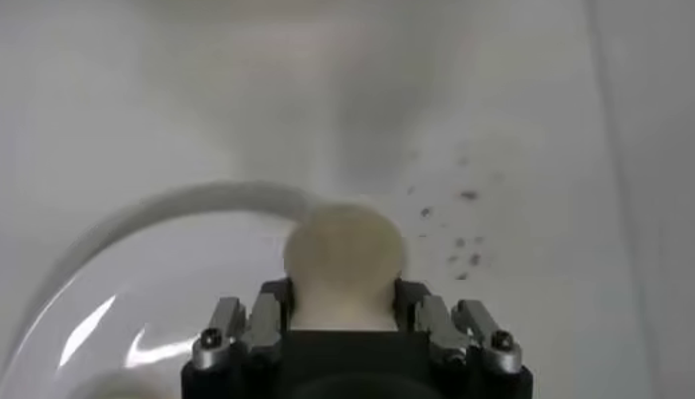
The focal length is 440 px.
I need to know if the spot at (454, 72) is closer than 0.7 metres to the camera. Yes.
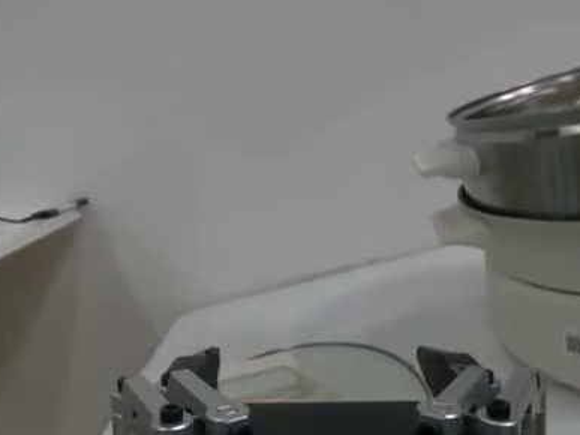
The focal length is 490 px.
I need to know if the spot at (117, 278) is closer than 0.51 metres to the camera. No.
